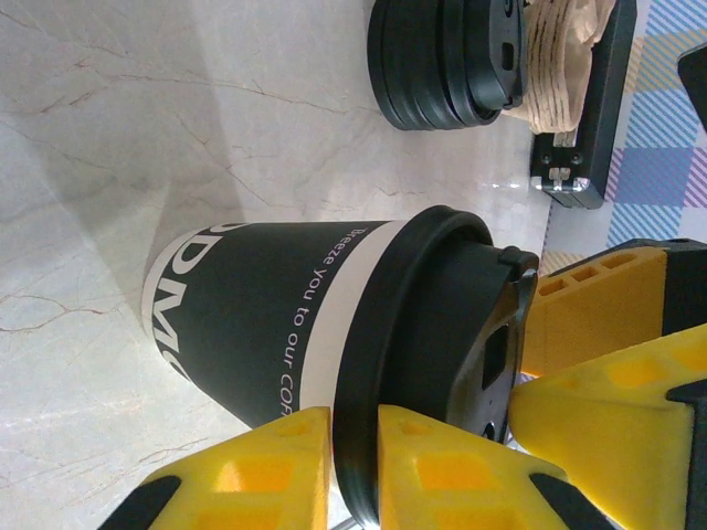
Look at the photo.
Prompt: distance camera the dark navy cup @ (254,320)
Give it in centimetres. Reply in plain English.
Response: Relative to the camera, the dark navy cup @ (254,320) sits at a depth of 11.7 centimeters.

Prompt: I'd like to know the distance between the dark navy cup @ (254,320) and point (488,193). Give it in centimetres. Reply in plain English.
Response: Straight-line distance, the dark navy cup @ (254,320) to point (488,193): 37.5 centimeters.

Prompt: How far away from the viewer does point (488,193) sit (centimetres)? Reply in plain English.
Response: Point (488,193) lies at roughly 44.0 centimeters from the camera.

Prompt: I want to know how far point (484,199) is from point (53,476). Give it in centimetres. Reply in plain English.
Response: The 3D distance between point (484,199) and point (53,476) comes to 39.5 centimeters.

